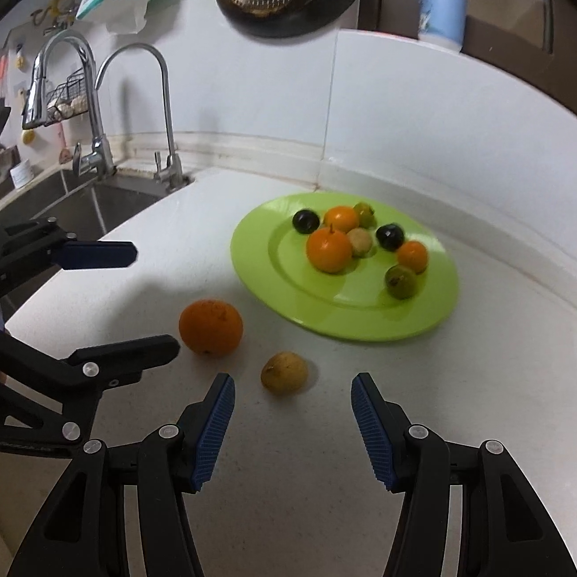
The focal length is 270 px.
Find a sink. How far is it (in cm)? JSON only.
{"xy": [102, 199], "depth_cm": 38.5}
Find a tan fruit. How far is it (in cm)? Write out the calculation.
Position in the image: (285, 372)
Opposite edges: (272, 394), (299, 356)
Size in pixels = sqrt((299 - 272)^2 + (394 - 356)^2) = 47 px
Physical size ≈ 2.8 cm
Depth = focal length * physical size / size in pixels = 270 * 2.8 / 47 = 16.1 cm
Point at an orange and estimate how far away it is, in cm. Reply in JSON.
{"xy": [211, 327], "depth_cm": 15.6}
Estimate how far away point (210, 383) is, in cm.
16.7
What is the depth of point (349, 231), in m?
0.25
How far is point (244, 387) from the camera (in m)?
0.17
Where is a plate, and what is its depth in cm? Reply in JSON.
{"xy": [355, 328], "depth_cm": 18.4}
